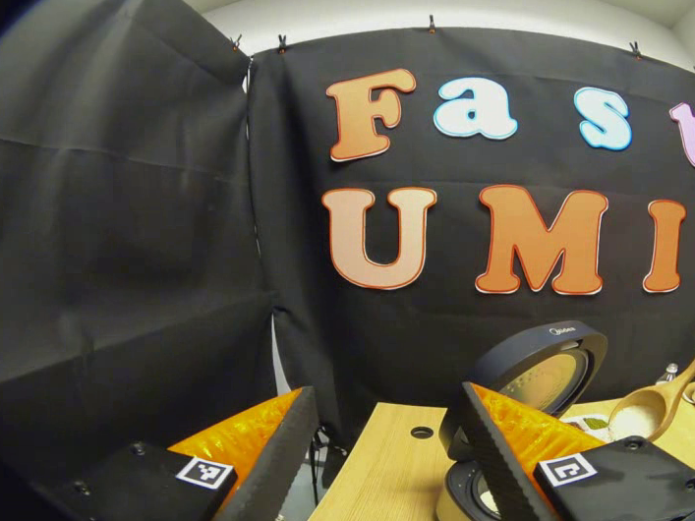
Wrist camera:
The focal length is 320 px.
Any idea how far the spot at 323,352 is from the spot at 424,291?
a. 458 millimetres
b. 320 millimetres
a. 458 millimetres
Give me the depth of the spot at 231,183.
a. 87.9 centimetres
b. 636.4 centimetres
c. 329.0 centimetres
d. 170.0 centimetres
a. 87.9 centimetres
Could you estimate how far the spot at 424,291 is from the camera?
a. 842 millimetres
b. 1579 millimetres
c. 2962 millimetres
a. 842 millimetres
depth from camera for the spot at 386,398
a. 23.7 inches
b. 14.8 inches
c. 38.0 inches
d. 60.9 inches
c. 38.0 inches
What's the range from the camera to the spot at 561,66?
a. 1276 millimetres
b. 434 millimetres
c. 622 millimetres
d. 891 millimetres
c. 622 millimetres
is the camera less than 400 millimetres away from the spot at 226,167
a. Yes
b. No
b. No
